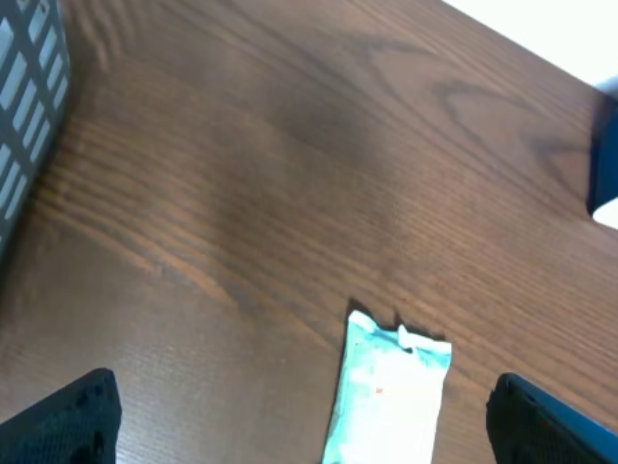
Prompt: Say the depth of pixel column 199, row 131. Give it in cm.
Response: 34.7 cm

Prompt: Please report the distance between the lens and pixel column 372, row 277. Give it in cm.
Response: 35.6 cm

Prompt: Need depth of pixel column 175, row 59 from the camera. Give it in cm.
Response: 35.7 cm

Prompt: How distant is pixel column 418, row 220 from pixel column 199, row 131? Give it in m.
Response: 0.192 m

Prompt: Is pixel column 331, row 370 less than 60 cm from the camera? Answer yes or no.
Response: yes

